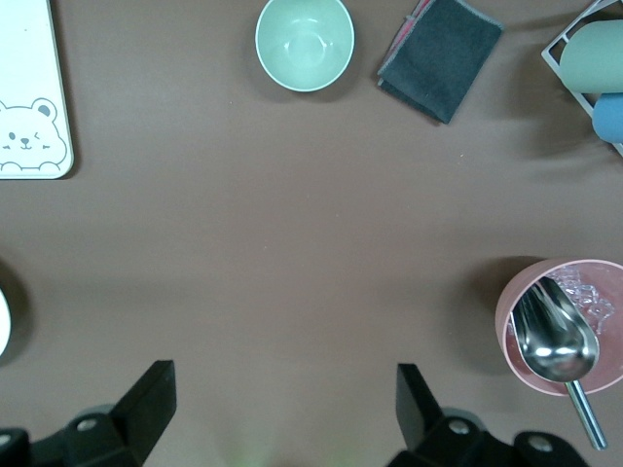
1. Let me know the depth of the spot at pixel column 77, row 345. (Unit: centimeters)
Roughly 61.1cm.
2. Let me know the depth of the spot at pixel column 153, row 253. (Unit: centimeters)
Roughly 57.4cm.
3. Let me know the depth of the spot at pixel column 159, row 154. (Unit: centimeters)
Roughly 54.0cm.
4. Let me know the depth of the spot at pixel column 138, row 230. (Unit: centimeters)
Roughly 56.6cm.
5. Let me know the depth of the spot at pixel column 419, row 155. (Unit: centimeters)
Roughly 53.4cm.
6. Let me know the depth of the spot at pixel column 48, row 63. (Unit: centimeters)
Roughly 51.1cm.
